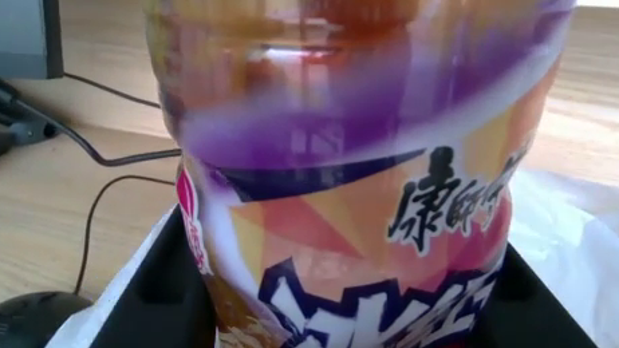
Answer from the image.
<question>which is deeper the spot at (602, 269) or the spot at (58, 245)</question>
<answer>the spot at (58, 245)</answer>
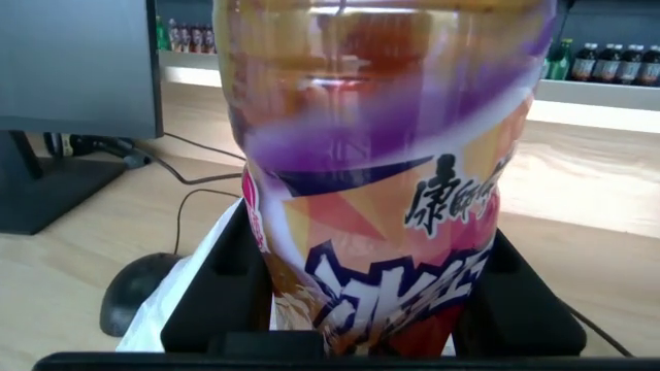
<question>which is deeper the spot at (621, 201) or the spot at (90, 288)</question>
<answer>the spot at (621, 201)</answer>
